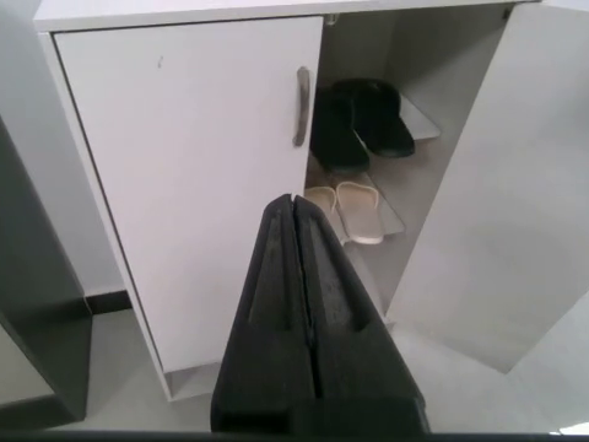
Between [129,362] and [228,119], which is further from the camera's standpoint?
[129,362]

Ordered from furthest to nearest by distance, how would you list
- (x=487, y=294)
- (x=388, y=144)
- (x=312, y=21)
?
1. (x=487, y=294)
2. (x=388, y=144)
3. (x=312, y=21)

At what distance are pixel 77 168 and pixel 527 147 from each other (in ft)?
2.60

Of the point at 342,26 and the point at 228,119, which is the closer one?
the point at 228,119

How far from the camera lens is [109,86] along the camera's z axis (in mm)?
411

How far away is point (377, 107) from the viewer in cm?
69.8

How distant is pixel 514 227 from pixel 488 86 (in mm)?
257

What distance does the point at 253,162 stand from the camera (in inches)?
21.20

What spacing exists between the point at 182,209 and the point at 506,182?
1.692 feet

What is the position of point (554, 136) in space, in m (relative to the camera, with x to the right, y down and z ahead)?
(0.374, -0.122, 0.615)

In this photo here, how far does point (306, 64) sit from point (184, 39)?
0.14 m

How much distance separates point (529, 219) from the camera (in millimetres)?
704

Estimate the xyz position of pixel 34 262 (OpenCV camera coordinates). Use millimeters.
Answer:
(-503, 80, 735)

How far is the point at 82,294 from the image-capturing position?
1.00m

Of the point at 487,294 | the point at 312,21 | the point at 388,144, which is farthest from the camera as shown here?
the point at 487,294

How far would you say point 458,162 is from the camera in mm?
680

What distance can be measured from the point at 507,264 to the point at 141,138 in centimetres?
67.0

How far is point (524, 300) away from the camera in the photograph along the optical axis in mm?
804

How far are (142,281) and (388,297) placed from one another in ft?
1.79

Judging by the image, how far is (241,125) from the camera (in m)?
0.49

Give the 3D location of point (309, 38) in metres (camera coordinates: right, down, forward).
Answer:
(0.016, -0.200, 0.446)

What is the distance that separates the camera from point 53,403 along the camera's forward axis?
786mm

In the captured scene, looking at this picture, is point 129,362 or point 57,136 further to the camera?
point 129,362
